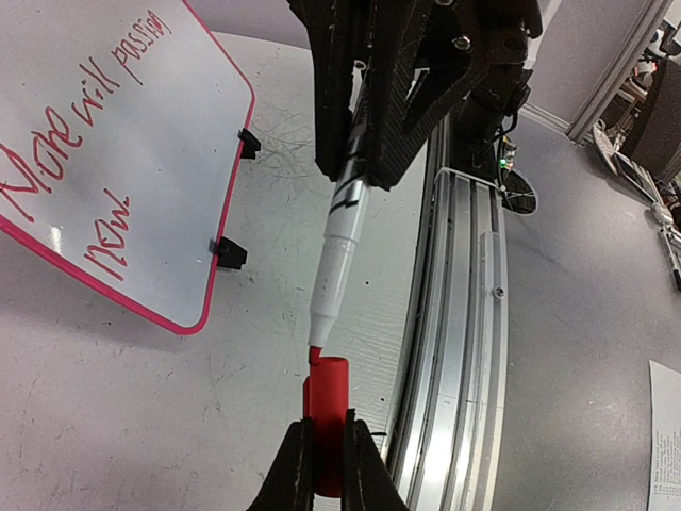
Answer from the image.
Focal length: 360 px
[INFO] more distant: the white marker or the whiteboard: the whiteboard
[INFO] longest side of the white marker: 2.2 in
